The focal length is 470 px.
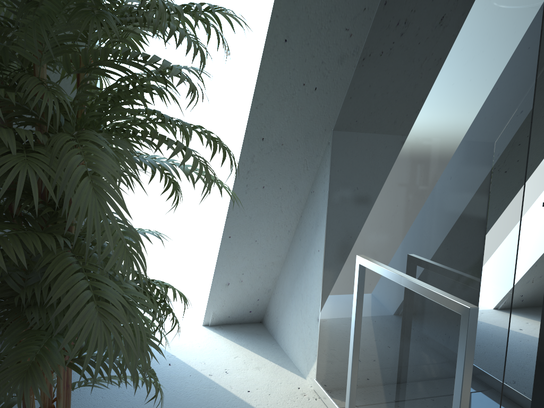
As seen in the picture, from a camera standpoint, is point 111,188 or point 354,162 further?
point 354,162

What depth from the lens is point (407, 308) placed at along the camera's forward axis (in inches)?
67.2

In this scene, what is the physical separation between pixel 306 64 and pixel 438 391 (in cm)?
139

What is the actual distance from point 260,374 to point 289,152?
1.25 meters

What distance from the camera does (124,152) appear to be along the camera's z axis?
1.02 metres

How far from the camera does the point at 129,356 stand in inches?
37.4

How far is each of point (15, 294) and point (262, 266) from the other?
192cm

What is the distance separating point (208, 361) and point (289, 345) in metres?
0.50

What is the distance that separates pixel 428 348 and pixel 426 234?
15.2 inches

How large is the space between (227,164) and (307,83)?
0.72 meters

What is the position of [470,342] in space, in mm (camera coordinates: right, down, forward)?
(520, 363, 1231)

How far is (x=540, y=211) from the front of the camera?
2360 mm

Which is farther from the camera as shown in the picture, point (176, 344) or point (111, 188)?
point (176, 344)

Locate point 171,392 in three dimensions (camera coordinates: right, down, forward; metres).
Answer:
(-0.51, 0.96, 2.40)

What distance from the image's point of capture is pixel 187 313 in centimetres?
348

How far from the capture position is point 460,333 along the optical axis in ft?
4.09

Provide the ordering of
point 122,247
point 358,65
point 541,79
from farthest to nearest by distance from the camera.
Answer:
point 541,79 > point 358,65 > point 122,247

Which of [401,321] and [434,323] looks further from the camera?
[401,321]

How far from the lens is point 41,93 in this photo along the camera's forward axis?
38.7 inches

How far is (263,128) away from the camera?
2.26 m

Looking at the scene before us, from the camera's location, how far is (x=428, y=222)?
62.9 inches

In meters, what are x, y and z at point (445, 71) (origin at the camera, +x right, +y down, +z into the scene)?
(0.56, -0.43, 1.53)

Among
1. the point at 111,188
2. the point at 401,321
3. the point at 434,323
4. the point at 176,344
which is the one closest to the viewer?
the point at 111,188
